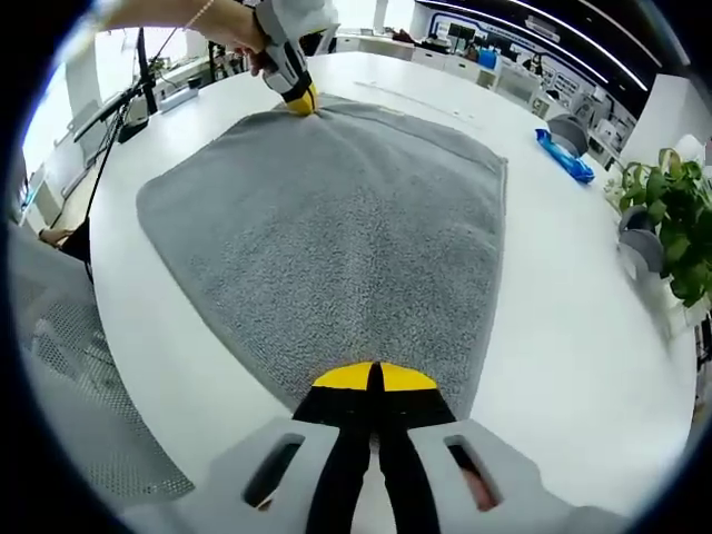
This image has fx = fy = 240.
(1) Identify whichever of the spot at pixel (284, 355) and the spot at pixel (207, 211) lies farther from the camera.
Solution: spot at pixel (207, 211)
(2) How far into the scene is the spot at pixel (405, 184), counting from the camera in centimeters?
Solution: 21.0
(3) The spot at pixel (348, 101) or the spot at pixel (178, 167): which one is farther away from the camera?
Solution: spot at pixel (348, 101)
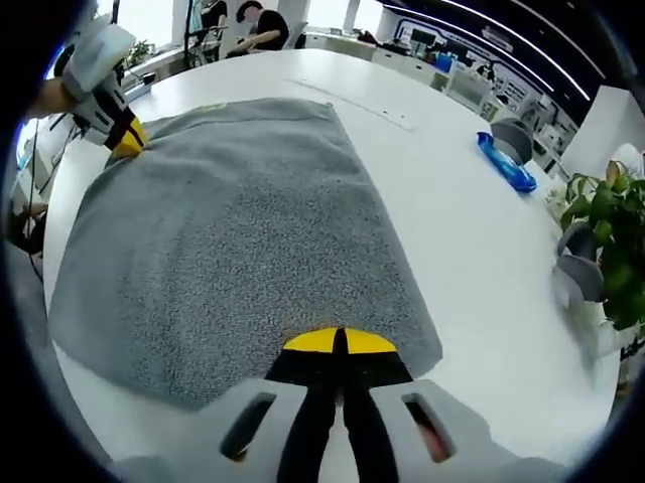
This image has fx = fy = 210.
(4) Identify whichever of the spot at pixel (441, 243) and the spot at pixel (390, 284) lies farther from the camera.
Solution: spot at pixel (441, 243)
(5) How far into the scene is the spot at pixel (385, 311), counting from the camera in centimeters?
Solution: 12.4
(6) The spot at pixel (497, 118) or the spot at pixel (345, 87): which one is farther away from the camera?
Solution: spot at pixel (497, 118)
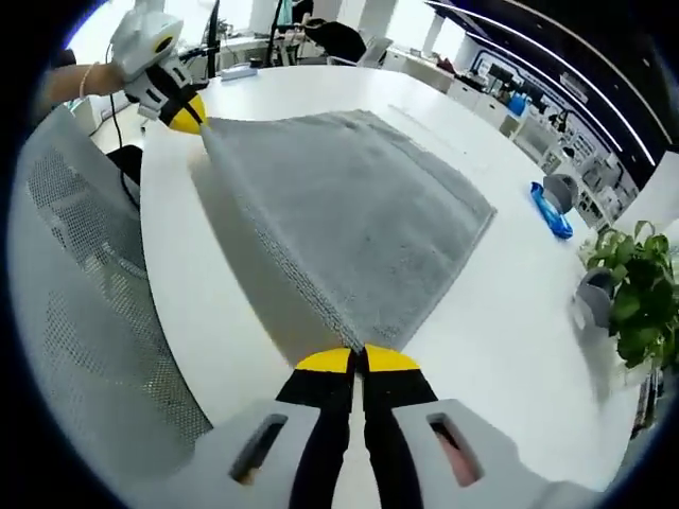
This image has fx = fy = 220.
(7) Identify whichever of the spot at pixel (210, 202) and the spot at pixel (516, 235) lies farther from the camera.
Solution: spot at pixel (516, 235)
(8) How far into the scene is the spot at pixel (416, 221), counting from the camera in centimeters?
Solution: 25.1
(9) The spot at pixel (405, 270) or the spot at pixel (377, 348): which one is farther away from the camera?
Solution: spot at pixel (405, 270)
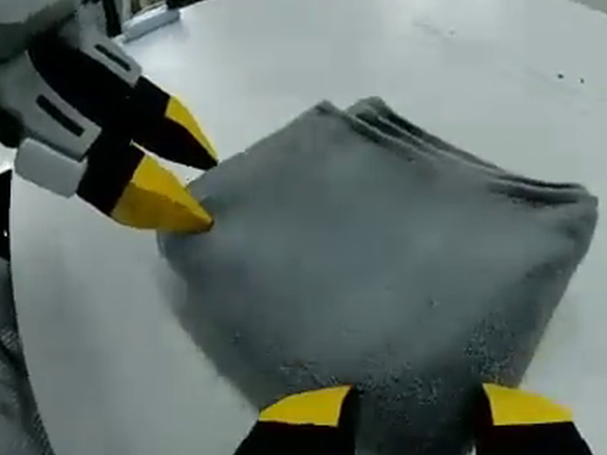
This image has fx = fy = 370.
(10) Identify whichever of the spot at pixel (522, 217) and the spot at pixel (359, 95) lies farther from the camera.
Solution: spot at pixel (359, 95)
(11) How far into the scene is the spot at pixel (301, 410), counting from the camera in centimeters?
Solution: 9.6
(12) The spot at pixel (555, 331) or the spot at pixel (226, 144): which one is farther away from the camera?
Solution: spot at pixel (226, 144)
